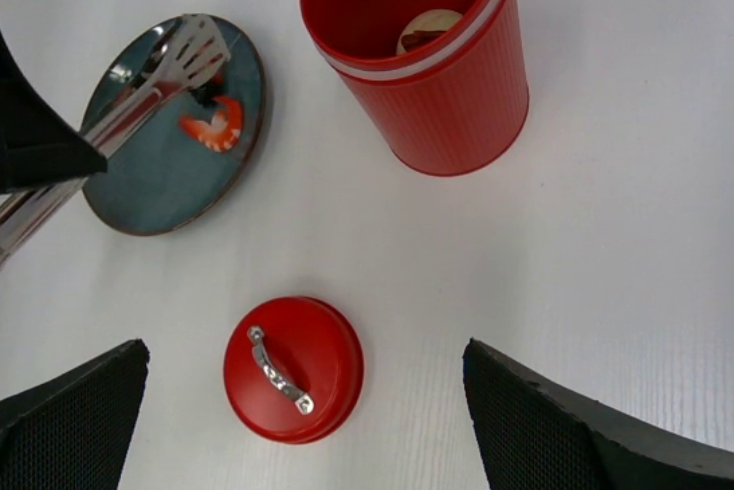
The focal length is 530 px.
**Question:** Please say if the blue-grey plate @ [160, 183] is on the left or right of the tool.
**Answer:** left

**Question:** Work out how far left or right the lid @ [294, 365] is from the claw. Report lengths in cm. Just the number. Count right as positive.
**Answer:** -1.0

**Question:** how far till the fingertips are even with the lid @ [294, 365]
Report lengths in cm. Just the number.
**Answer:** 11.2

